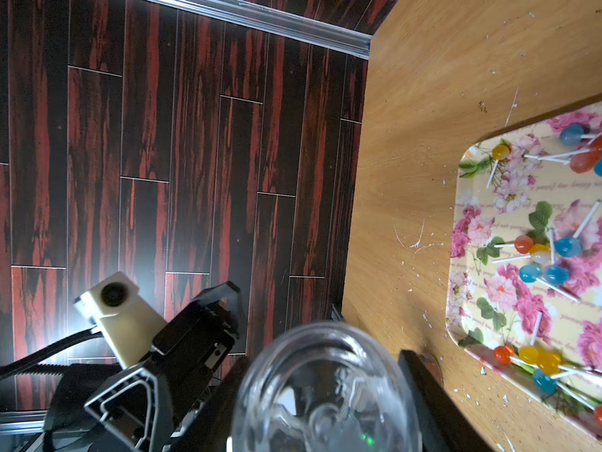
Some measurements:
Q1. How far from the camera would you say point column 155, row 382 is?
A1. approx. 205 millimetres

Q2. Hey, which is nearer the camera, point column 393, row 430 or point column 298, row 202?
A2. point column 393, row 430

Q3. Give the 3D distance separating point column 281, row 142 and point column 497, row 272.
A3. approx. 605 millimetres

